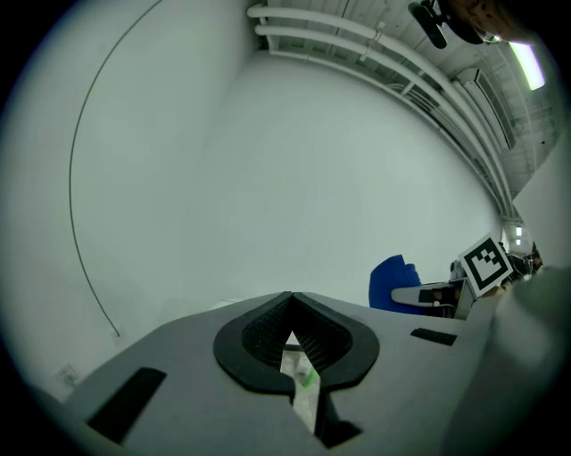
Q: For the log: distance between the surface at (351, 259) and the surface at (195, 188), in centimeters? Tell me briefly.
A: From the surface at (351, 259) to the surface at (195, 188) it is 118.6 cm.
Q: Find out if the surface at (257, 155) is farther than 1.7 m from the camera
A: no
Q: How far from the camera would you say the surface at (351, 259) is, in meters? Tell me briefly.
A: Measured from the camera, the surface at (351, 259) is 0.891 m away.
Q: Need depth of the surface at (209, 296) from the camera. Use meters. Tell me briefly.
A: The distance between the lens and the surface at (209, 296) is 0.872 m.
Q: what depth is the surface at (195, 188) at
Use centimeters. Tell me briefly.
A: From the lens, the surface at (195, 188) is about 78.9 cm away.
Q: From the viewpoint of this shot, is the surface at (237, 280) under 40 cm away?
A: no
